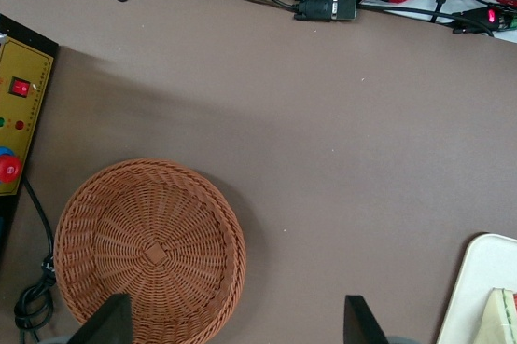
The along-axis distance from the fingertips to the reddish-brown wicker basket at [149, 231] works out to 0.390 m.
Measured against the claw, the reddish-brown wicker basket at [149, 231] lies left.
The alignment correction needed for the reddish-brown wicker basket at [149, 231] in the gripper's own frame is 0.169 m to the left and 0.086 m down.
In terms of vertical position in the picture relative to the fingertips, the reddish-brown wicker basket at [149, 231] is further up.
